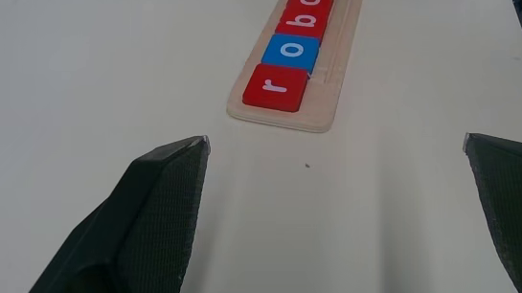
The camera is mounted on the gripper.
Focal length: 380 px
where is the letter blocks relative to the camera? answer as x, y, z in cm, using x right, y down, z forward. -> (-0.4, -5.0, 25.9)
